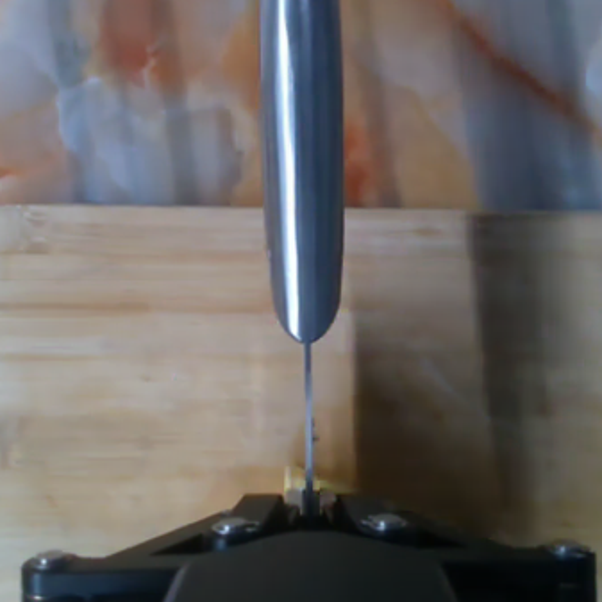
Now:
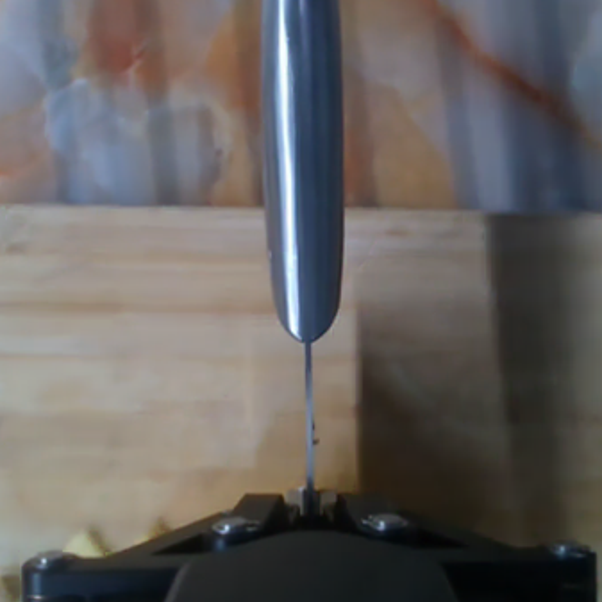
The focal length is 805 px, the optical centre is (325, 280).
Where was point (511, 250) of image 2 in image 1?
[534, 248]
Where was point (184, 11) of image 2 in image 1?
[202, 10]
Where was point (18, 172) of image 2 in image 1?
[32, 171]
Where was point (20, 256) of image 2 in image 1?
[39, 256]
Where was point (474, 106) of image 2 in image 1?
[491, 107]
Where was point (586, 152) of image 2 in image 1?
[600, 153]
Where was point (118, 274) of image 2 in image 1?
[142, 274]
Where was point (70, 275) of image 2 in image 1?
[92, 276]
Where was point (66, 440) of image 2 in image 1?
[90, 444]
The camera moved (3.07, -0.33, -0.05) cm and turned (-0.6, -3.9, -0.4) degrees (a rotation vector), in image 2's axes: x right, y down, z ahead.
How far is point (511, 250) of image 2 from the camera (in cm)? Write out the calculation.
Match in image 1: (534, 248)
Lens distortion: small
With the camera's turn undone = (534, 248) rotated by (0.6, 3.9, 0.4) degrees = (594, 240)
Parallax in x = 594 - 511 = 83 px
Pixels from centre = 594 - 325 = 269 px
Depth = (focal length · move right - pixels from centre · move ahead) / parallax = (805 · 3.07 - 269 · (-0.05)) / 83 = (2471.35 - (-13.45)) / 83 = 2484.8 / 83 = 29.9 cm
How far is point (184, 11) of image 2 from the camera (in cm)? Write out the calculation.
Match in image 1: (202, 10)
Lens distortion: small
With the camera's turn undone = (202, 10) rotated by (0.6, 3.9, 0.4) degrees = (259, 2)
Parallax in x = 259 - 184 = 75 px
Pixels from centre = 259 - 325 = -66 px
Depth = (focal length · move right - pixels from centre · move ahead) / parallax = (805 · 3.07 - (-66) · (-0.05)) / 75 = (2471.35 - 3.3) / 75 = 2468.05 / 75 = 32.9 cm
